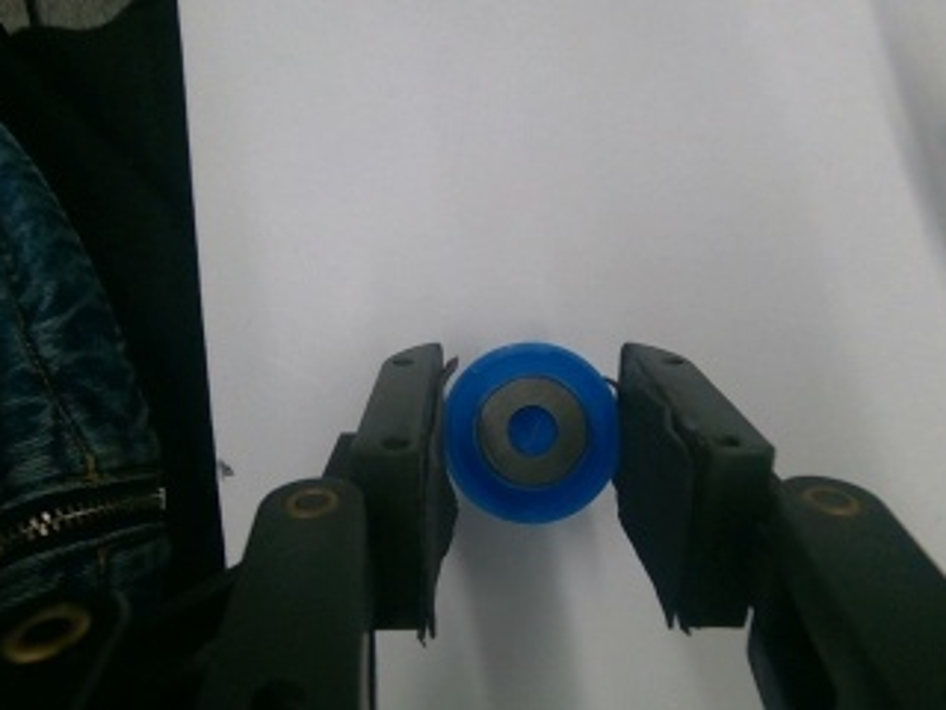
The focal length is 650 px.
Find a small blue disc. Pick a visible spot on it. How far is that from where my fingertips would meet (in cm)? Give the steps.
Where the fingertips would meet: at (525, 392), depth ≈ 11.2 cm
Small blue disc: at (530, 406), depth ≈ 9.0 cm
Ahead = object depth - fingertip depth = 9.0 - 11.2 = -2.2 cm
Right of the fingertips ≈ -0.1 cm
Down from the fingertips ≈ 0.1 cm
Total distance = sqrt(ahead^2 + right^2 + down^2) = sqrt((-2.2)^2 + (-0.1)^2 + 0.1^2) = 2.2 cm
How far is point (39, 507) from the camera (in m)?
0.15
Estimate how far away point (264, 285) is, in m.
0.13
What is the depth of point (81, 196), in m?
0.21
